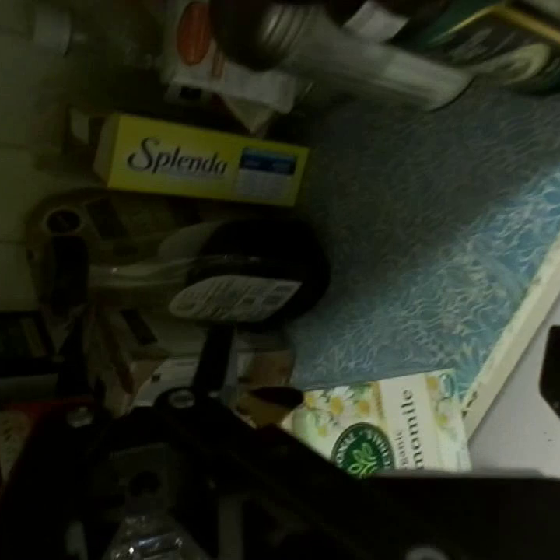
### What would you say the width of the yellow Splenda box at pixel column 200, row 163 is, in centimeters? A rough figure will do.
roughly 5 centimeters

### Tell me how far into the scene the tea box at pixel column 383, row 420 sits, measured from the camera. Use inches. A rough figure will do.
roughly 11 inches

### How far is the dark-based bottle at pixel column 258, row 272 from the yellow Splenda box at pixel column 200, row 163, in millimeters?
roughly 85 millimeters

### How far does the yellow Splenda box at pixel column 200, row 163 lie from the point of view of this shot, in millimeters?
roughly 384 millimeters

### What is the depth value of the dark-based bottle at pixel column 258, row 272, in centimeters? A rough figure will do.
roughly 37 centimeters

